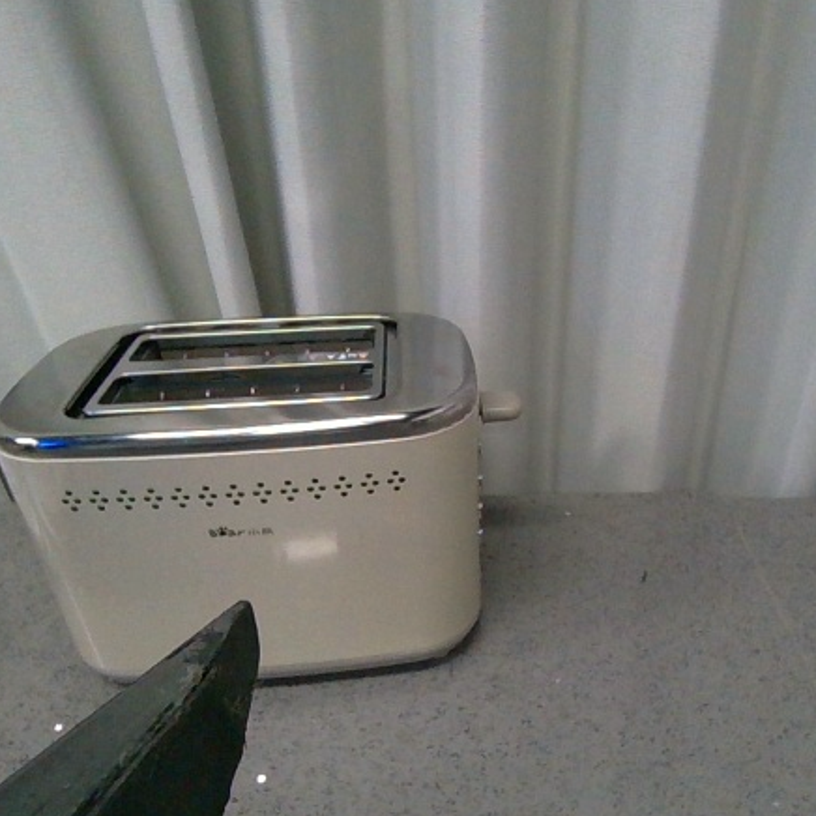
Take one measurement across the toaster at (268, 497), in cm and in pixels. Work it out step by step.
Physical size ≈ 23.4 cm
Edge pixels: (20, 507), (480, 490)
Size in the image = sqrt((480 - 20)^2 + (507 - 490)^2) = 460 px
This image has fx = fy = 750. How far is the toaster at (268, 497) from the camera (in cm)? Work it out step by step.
Distance = focal length * physical size / size in the image = 750 * 23.4 / 460 = 38.2 cm
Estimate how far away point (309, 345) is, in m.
0.460
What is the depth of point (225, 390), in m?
0.396
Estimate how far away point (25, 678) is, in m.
0.456
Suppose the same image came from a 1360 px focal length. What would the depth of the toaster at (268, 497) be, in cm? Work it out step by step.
Distance = focal length * physical size / size in the image = 1360 * 23.4 / 460 = 69.2 cm
